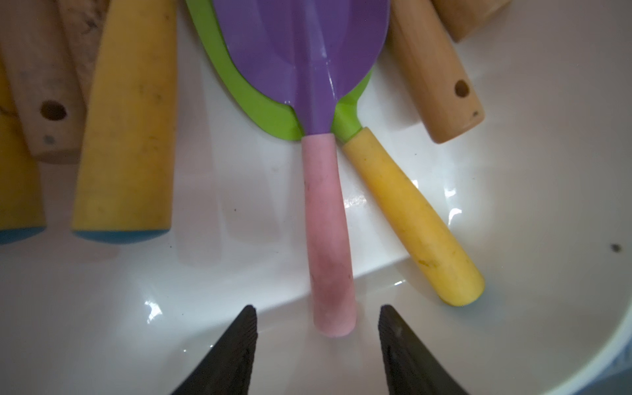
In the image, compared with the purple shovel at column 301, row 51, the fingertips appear lower.
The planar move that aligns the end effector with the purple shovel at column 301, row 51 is 1 centimetre to the left and 10 centimetres up.
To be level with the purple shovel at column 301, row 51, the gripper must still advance 5 centimetres.
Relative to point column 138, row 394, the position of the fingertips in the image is higher.
